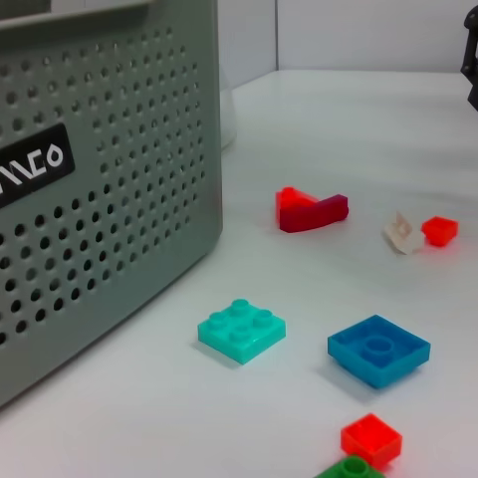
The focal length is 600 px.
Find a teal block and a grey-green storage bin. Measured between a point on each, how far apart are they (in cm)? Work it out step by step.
Teal block: pixel (241, 331), depth ~ 29.1 cm
Grey-green storage bin: pixel (53, 141), depth ~ 25.2 cm
Difference in the image plane ~ 11.7 cm
Depth difference = 29.1 - 25.2 = 3.9 cm
Distance = sqrt(difference in the image plane**2 + depth difference**2) = sqrt(11.7**2 + 3.9**2) = 12.3 cm
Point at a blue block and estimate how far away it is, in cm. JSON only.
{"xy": [374, 349], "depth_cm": 27.8}
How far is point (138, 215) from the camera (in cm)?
31.0
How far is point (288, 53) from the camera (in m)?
0.912
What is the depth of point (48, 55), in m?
0.241
